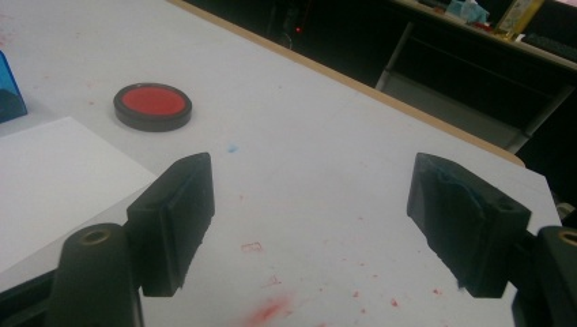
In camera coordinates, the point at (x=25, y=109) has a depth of 9.4 inches.
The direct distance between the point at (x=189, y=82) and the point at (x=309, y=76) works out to 7.4 inches.
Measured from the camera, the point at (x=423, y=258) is 9.1 inches away.
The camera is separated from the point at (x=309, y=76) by 18.1 inches.
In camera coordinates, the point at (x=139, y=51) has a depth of 14.9 inches.
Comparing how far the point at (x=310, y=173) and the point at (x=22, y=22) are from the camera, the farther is the point at (x=22, y=22).
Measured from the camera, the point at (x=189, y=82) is 13.9 inches away.
